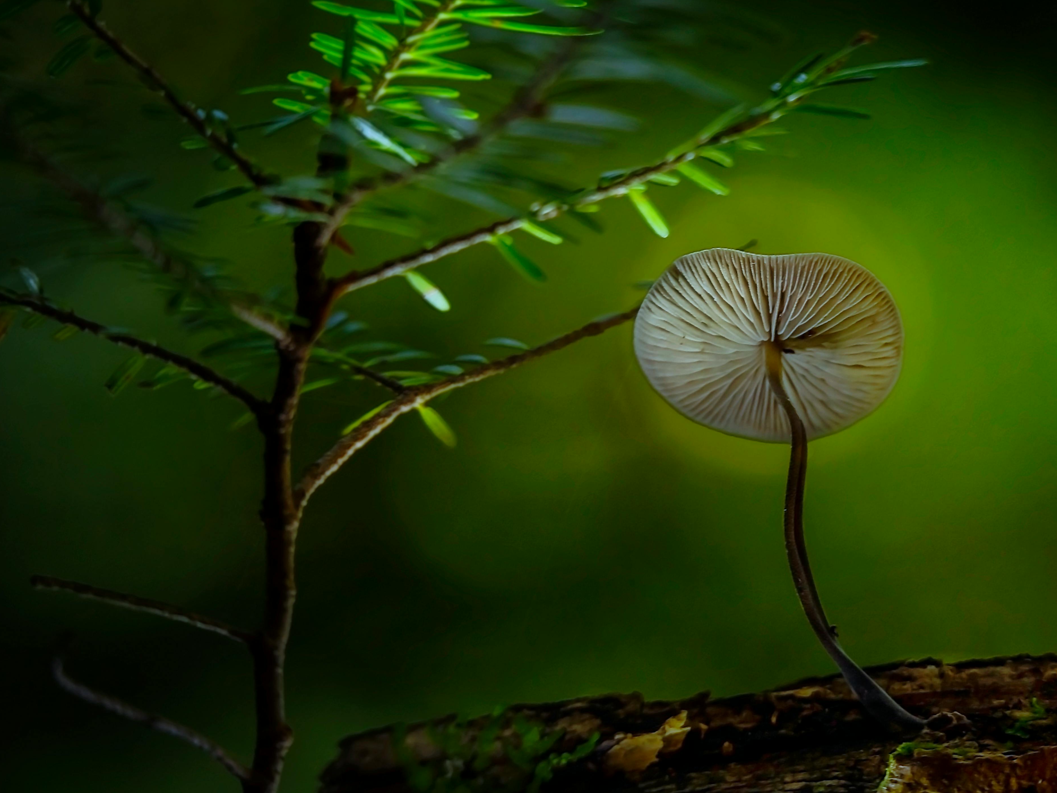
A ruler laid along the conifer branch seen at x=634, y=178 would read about 7.5cm.
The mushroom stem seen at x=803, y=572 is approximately 0.3cm in width.
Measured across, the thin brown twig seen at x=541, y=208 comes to 0.2cm.
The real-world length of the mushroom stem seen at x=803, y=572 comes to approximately 5.7cm.
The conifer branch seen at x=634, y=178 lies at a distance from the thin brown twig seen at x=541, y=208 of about 1.2cm.
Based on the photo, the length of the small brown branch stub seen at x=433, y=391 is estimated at 4.9cm.
